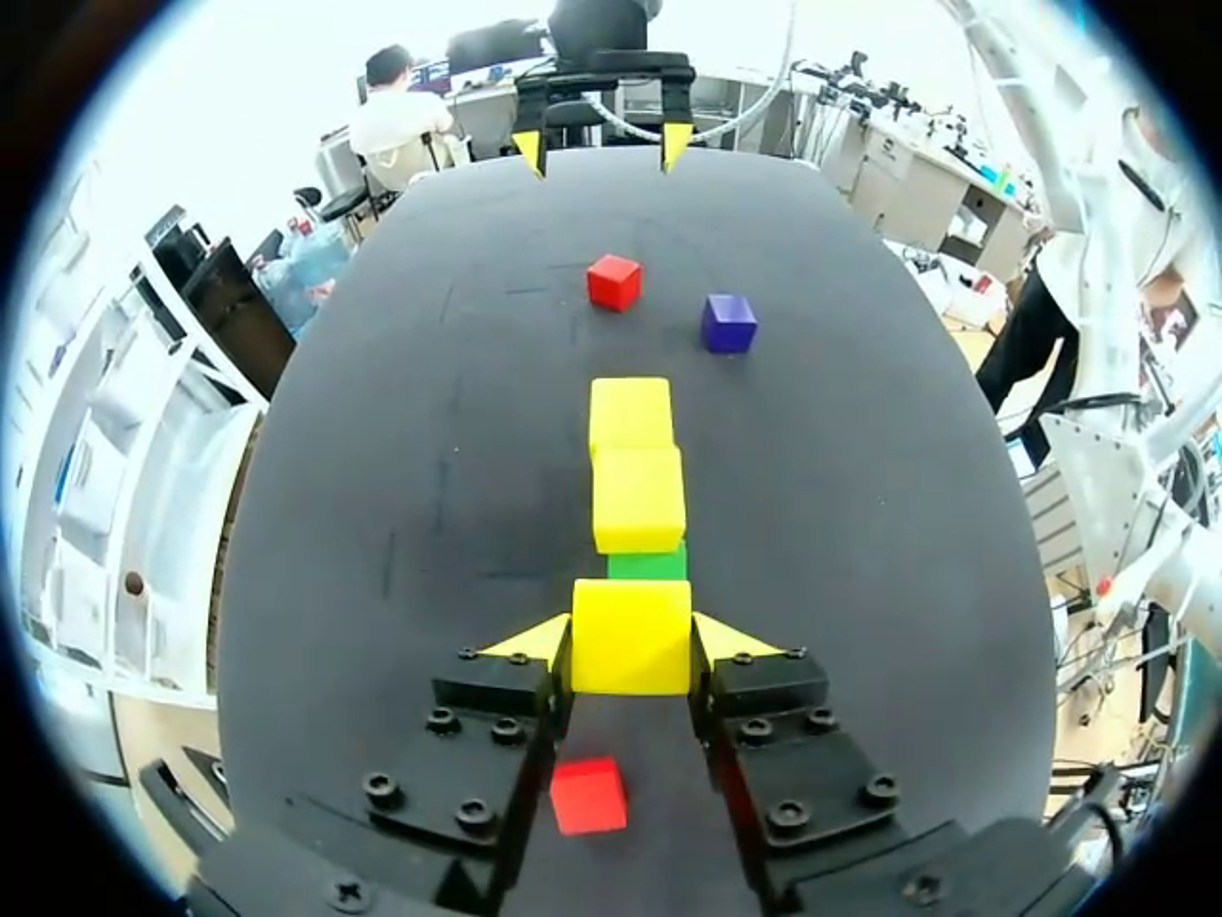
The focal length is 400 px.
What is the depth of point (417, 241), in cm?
37.2
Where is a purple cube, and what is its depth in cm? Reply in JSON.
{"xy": [728, 329], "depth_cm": 26.2}
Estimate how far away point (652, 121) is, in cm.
176.2
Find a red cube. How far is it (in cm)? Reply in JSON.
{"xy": [613, 277], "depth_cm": 27.6}
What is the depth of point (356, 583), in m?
0.201
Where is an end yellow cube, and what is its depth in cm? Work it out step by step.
Position in the image: (631, 409)
Edges: (591, 418), (671, 415)
Size in pixels = √((671 - 591)² + (418 - 415)²) = 80 px
True size ≈ 3.0 cm
Distance from the camera = focal length × true size / size in pixels = 400 × 3.0 / 80 = 15.0 cm
